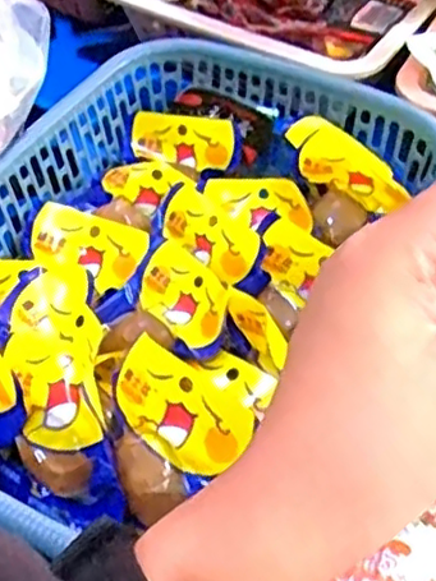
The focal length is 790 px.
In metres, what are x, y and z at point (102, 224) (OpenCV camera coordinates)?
(-0.074, -0.043, 0.502)

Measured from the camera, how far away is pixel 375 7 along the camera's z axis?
527 mm

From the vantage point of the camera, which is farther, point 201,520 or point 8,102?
point 8,102

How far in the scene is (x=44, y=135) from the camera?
19.35 inches

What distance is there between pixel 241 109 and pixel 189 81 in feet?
0.145

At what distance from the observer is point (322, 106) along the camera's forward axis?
52.1cm

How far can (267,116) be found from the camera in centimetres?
55.4

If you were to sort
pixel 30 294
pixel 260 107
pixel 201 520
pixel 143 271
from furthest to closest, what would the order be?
1. pixel 260 107
2. pixel 143 271
3. pixel 30 294
4. pixel 201 520

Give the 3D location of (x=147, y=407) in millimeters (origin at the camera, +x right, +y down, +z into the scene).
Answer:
(-34, 55, 380)

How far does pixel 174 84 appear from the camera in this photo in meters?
0.565

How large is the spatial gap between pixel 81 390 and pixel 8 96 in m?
0.232

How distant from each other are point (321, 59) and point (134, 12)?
17.8 cm

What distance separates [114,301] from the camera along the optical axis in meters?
0.480

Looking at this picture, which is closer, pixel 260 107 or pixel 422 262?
pixel 422 262

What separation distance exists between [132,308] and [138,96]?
0.548ft

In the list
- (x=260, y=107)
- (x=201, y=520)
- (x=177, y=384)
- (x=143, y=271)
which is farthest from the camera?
(x=260, y=107)

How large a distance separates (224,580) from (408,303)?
84 mm

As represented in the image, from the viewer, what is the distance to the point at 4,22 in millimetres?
543

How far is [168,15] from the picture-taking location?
0.637m

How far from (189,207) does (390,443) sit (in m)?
0.315

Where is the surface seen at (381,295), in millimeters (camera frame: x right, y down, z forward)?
(43, 1, 211)

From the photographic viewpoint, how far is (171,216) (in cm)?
49.6
